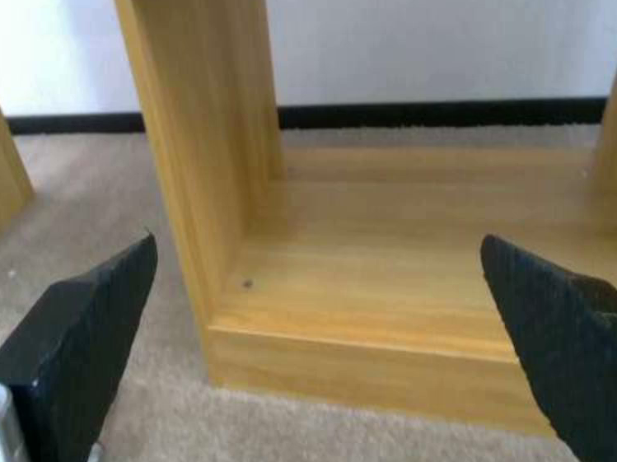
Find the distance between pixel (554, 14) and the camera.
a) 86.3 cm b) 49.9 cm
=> a)
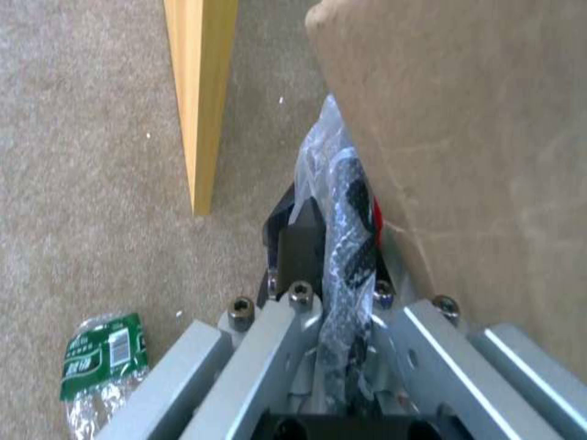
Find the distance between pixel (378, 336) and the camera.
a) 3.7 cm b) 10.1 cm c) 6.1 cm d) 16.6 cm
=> b)
